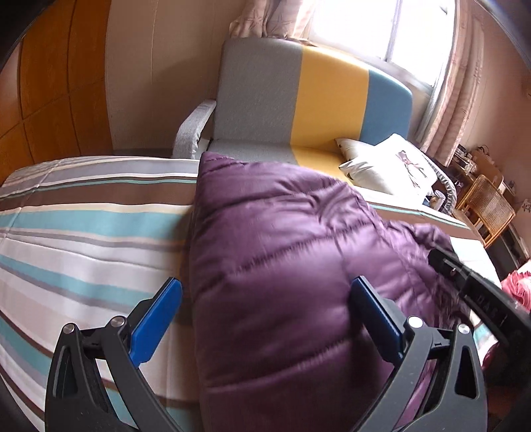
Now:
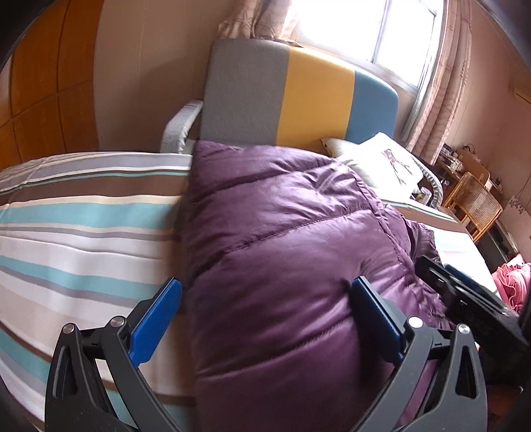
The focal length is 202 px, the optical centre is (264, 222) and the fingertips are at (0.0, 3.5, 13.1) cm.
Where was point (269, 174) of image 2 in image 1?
[274, 194]
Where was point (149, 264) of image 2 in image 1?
[160, 275]
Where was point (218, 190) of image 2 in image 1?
[223, 209]
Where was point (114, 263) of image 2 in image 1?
[126, 273]
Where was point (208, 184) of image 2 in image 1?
[213, 202]
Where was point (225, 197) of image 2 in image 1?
[229, 217]
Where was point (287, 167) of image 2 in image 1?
[292, 188]
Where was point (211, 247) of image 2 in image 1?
[213, 268]
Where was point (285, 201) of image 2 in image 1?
[286, 223]
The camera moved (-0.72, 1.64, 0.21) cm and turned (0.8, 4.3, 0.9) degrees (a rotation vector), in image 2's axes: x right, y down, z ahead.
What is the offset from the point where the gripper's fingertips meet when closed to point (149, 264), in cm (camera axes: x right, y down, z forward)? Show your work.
In image 1: (160, 275)
Lens distortion: too large to triangulate
Depth by eye ~ 16.0 cm
Right of the camera ~ -10.5 cm
Down from the camera ~ 3.8 cm
Offset = (right, down, depth) - fingertips = (-10.5, 3.8, 16.0) - (0.0, 3.5, 13.1) = (-10.5, 0.3, 2.9) cm
Is that point where the fingertips would close? no
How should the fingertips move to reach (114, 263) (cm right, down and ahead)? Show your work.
In image 1: (126, 273)
Lens distortion: too large to triangulate
Depth by eye ~ 14.9 cm
Right of the camera ~ -14.2 cm
Down from the camera ~ 3.8 cm
Offset = (right, down, depth) - fingertips = (-14.2, 3.8, 14.9) - (0.0, 3.5, 13.1) = (-14.2, 0.3, 1.8) cm
Is that point where the fingertips would close? no
